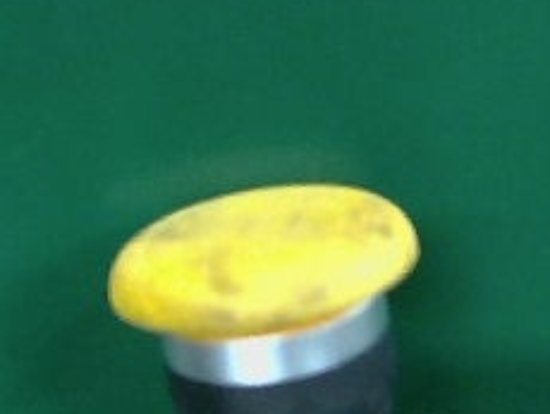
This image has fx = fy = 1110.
range to the outer yellow button near [264, 262]: 136 millimeters.
the outer yellow button near [264, 262] size along longest axis: 41 millimeters.
